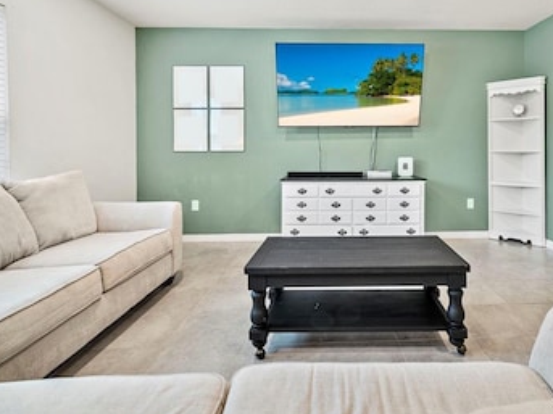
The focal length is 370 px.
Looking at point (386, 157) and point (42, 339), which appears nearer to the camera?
point (42, 339)

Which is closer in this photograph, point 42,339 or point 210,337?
point 42,339

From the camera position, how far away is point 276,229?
14.7ft

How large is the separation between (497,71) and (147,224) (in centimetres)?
402

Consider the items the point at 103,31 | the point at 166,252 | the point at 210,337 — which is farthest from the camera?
the point at 103,31

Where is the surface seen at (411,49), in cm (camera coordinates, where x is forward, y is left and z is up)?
(383, -155, 180)

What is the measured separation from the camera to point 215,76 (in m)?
4.27

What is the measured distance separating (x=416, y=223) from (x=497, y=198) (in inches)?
44.1

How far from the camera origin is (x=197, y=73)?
4.30 meters

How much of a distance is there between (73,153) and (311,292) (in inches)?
96.6

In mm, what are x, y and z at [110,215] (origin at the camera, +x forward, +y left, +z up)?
(3193, 1224, -19)

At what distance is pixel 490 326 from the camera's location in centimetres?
216

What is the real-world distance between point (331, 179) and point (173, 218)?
1.63m

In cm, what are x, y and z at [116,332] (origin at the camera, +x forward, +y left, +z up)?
(250, 88, -70)

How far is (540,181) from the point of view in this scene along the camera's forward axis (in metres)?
3.54

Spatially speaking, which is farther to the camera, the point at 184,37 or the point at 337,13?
the point at 184,37

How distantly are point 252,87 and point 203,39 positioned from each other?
77 cm

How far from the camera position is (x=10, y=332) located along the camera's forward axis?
171 cm

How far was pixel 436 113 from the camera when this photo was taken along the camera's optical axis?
4.04 m

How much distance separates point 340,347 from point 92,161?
292cm

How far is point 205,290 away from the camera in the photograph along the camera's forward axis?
10.1 feet

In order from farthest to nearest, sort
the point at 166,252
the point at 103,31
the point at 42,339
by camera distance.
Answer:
the point at 103,31 > the point at 166,252 > the point at 42,339

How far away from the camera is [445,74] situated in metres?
3.94
